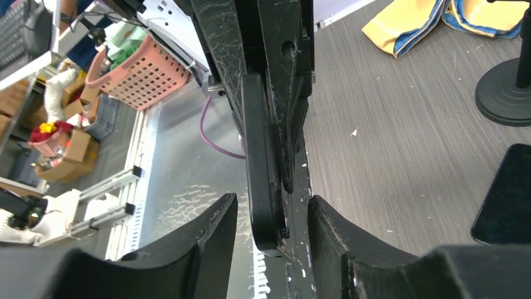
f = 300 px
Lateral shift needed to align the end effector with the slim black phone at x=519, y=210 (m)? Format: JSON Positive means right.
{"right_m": 0.308}

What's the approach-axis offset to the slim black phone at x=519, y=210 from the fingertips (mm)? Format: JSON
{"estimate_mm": 113}

